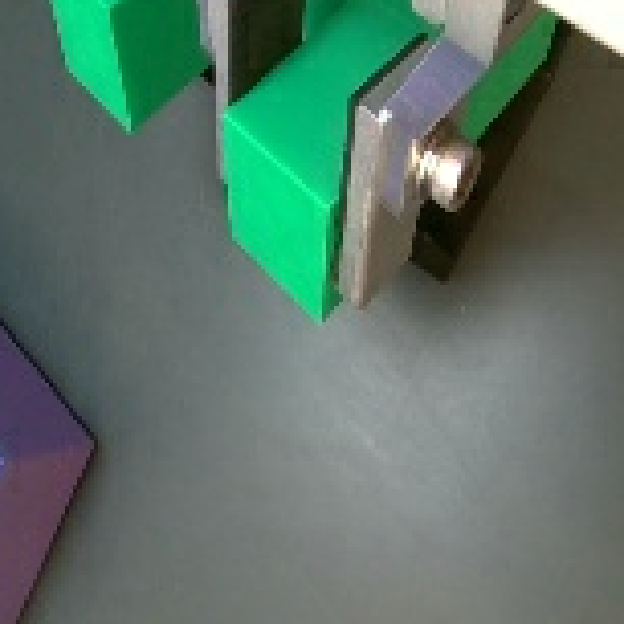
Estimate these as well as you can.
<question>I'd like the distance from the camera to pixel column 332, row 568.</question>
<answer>Looks like 22.6 cm.</answer>
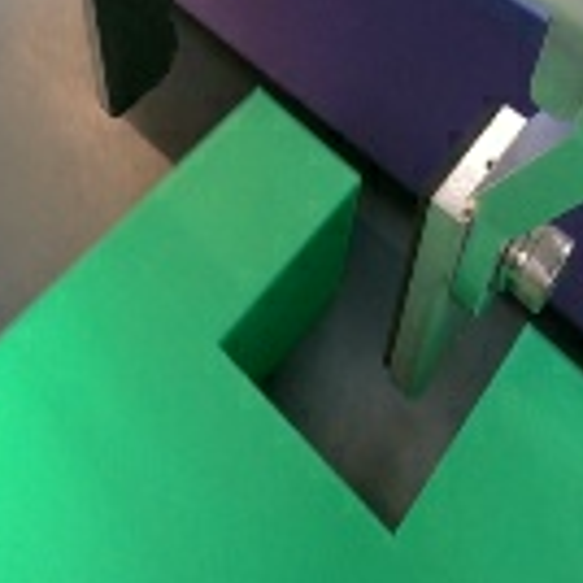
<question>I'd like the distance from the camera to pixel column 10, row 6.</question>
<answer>Looks like 20.9 cm.</answer>
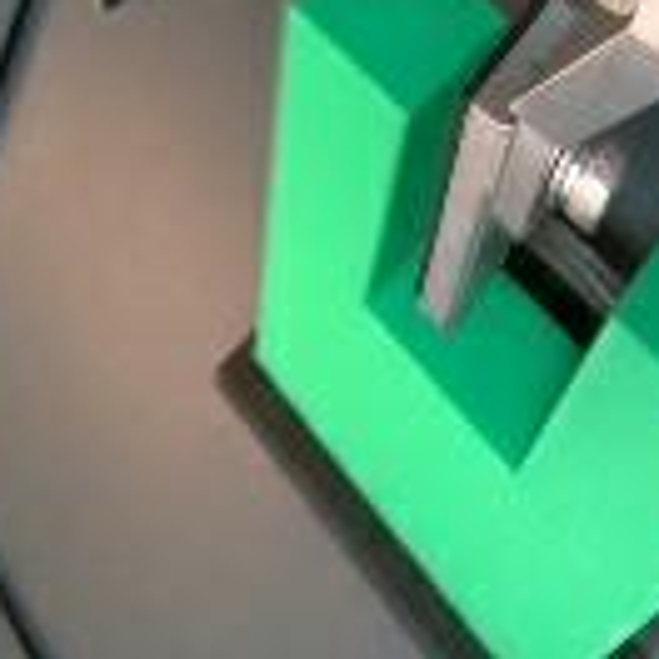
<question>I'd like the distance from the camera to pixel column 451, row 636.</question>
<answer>Looks like 20.4 cm.</answer>
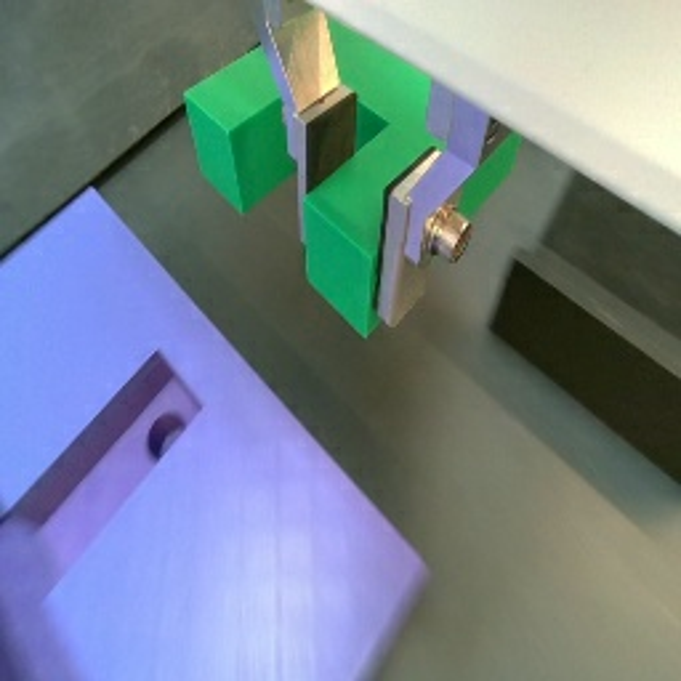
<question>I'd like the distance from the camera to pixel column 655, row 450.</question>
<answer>Looks like 20.4 cm.</answer>
